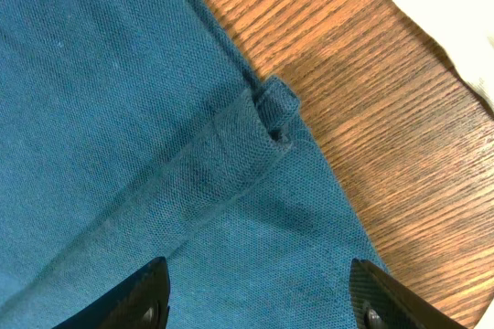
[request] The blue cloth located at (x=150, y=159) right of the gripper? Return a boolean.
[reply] false
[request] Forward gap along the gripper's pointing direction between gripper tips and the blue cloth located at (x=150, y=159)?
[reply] about 4.5 centimetres
